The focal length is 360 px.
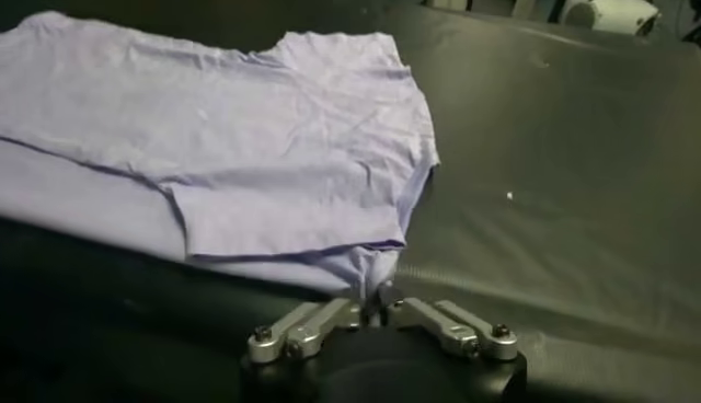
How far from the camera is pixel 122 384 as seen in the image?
0.243 metres

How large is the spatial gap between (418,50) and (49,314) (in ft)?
1.536

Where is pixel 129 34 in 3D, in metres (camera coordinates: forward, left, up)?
(0.443, 0.277, 0.215)

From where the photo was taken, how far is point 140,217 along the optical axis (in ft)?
0.908

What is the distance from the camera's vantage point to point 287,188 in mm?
291

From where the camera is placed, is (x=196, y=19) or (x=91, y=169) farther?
(x=196, y=19)

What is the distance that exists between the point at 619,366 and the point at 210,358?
0.278 metres

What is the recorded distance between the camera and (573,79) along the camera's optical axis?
0.453 metres

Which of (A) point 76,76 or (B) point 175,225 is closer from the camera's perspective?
(B) point 175,225

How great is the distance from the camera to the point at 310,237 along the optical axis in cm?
26.7

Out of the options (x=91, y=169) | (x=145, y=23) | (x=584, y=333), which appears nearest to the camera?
(x=584, y=333)

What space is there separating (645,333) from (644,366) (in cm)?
2.5

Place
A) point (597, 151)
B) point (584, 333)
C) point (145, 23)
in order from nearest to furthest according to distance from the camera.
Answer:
point (584, 333) < point (597, 151) < point (145, 23)

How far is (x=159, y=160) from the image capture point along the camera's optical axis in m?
0.298

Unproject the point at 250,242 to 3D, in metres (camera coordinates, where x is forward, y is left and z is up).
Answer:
(0.264, 0.075, -0.025)

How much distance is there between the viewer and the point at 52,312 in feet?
0.850

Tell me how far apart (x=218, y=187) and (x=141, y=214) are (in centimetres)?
6.1

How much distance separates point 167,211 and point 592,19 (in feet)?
9.292

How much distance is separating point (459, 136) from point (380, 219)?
0.500ft

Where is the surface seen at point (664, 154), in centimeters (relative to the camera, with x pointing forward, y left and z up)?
(37.4, -32.7, 5.5)

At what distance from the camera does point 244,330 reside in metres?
0.250

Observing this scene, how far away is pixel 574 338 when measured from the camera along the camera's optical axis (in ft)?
0.805

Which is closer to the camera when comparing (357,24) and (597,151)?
(597,151)
